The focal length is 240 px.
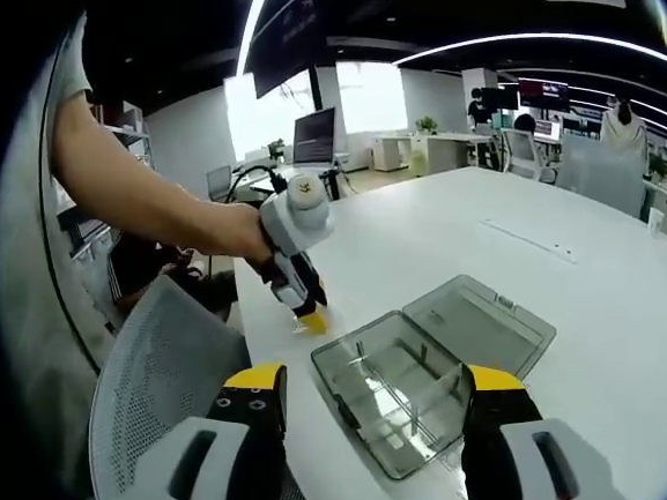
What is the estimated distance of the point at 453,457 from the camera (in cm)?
13.9

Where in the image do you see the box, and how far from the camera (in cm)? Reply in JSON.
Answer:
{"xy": [393, 395], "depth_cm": 22.1}

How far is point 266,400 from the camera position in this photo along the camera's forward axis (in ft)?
0.247

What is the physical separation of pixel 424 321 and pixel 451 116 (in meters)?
6.383

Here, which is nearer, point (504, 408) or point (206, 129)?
point (504, 408)

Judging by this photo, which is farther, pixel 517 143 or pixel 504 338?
pixel 517 143

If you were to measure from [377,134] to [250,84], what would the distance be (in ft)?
9.053

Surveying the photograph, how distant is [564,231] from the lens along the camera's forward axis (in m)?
0.406

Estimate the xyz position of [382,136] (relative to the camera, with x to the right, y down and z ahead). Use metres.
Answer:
(0.897, -2.246, 4.374)

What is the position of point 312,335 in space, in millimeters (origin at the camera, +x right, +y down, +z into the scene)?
(-31, 120, 329)

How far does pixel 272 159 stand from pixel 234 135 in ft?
5.844

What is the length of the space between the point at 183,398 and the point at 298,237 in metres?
0.226

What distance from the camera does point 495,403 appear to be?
0.198 feet

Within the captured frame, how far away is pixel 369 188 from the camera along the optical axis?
364.3 cm

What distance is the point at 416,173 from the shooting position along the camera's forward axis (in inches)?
156.11

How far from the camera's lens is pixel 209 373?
0.255m

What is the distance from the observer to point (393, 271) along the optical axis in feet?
1.390

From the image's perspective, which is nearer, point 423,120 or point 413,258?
point 413,258
